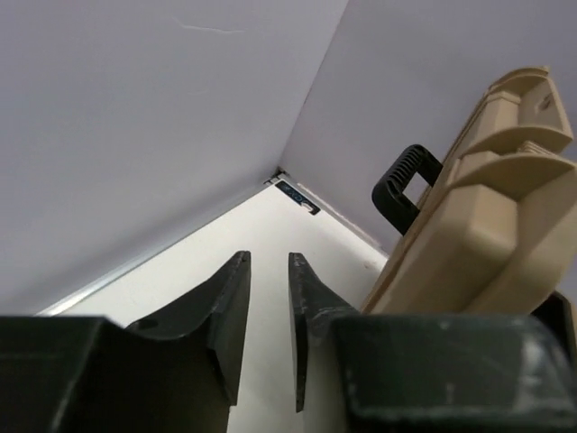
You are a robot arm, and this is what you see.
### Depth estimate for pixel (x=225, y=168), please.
62.9 cm.

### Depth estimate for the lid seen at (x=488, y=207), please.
15.0 cm.

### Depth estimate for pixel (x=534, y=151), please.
18.5 cm.

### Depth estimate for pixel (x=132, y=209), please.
49.4 cm.

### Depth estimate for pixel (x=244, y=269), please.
14.3 cm.

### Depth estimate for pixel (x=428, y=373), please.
3.1 cm.

